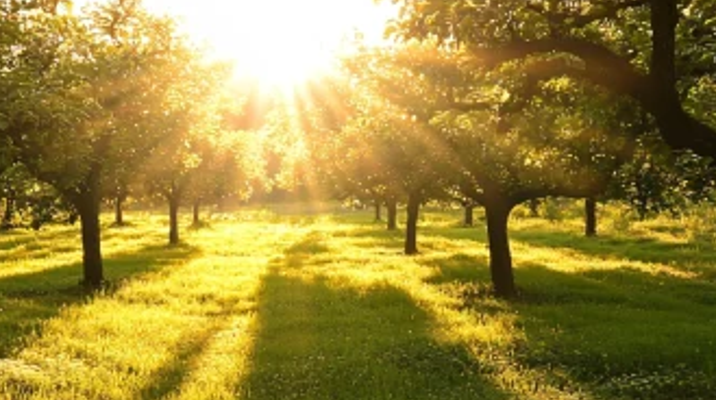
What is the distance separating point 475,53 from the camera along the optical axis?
33.4 ft

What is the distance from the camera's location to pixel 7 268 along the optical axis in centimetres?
3185

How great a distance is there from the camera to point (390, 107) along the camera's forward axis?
24.9 metres

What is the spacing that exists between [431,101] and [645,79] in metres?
13.3

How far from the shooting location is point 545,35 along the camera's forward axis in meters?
10.3

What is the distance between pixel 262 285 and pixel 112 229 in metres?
37.4

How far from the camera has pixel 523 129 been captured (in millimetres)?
14613

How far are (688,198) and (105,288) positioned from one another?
24.5 m

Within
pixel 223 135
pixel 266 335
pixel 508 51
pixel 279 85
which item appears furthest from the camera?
pixel 279 85

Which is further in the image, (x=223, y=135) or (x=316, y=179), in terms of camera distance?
(x=316, y=179)

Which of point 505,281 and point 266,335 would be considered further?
point 505,281

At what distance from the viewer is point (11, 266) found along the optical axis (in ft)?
108

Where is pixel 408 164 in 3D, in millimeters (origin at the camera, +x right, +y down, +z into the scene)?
(1689, -1159, 26967)

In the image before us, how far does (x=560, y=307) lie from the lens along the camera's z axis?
22.1m

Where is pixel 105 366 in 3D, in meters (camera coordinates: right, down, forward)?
(-5.17, 3.41, 14.55)

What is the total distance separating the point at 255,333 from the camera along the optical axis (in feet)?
61.0

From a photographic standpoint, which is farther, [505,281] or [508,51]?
[505,281]

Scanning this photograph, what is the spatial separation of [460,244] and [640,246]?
9.85 meters

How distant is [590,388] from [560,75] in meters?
5.99

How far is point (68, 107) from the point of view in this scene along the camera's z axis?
45.1 ft

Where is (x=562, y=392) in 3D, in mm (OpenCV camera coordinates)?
(3586, 3451, 13166)

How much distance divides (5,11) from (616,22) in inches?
428

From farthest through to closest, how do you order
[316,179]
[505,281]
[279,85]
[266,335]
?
[279,85] > [316,179] > [505,281] > [266,335]
